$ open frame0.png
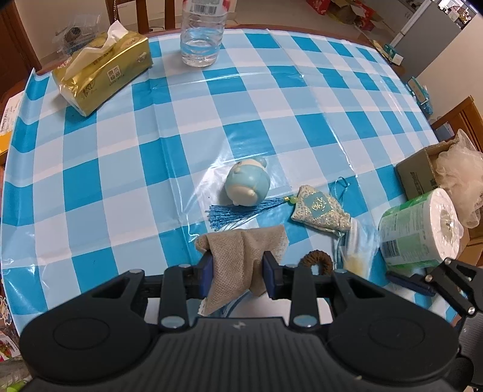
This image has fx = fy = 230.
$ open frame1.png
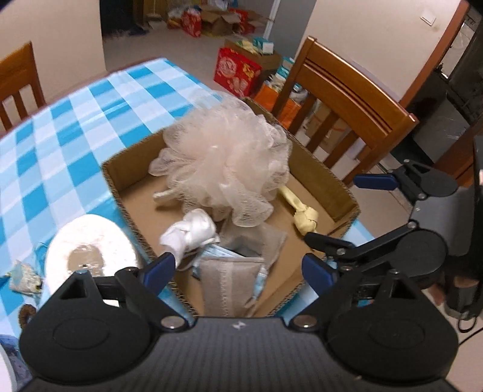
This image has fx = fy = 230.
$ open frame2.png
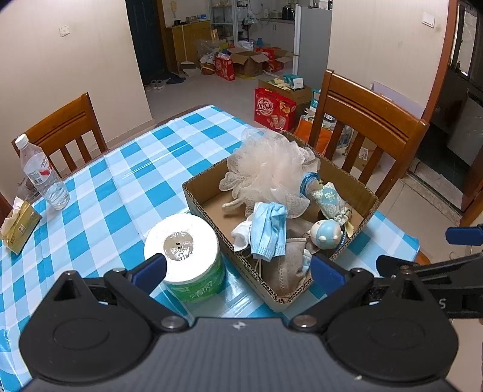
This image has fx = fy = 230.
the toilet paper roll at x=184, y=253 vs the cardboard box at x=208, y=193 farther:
cardboard box
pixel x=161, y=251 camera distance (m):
0.271
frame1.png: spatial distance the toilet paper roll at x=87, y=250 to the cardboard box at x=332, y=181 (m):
0.316
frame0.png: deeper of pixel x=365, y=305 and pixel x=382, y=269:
pixel x=382, y=269
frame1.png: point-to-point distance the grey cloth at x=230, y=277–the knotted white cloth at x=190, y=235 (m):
0.061
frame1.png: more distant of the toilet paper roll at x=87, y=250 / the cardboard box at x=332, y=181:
cardboard box
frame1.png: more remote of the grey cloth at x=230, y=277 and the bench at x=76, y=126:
bench
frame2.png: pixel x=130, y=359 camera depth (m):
0.041
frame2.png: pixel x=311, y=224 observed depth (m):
0.377
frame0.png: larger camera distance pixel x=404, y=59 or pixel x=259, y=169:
pixel x=404, y=59
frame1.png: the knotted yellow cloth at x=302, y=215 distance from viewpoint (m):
0.306
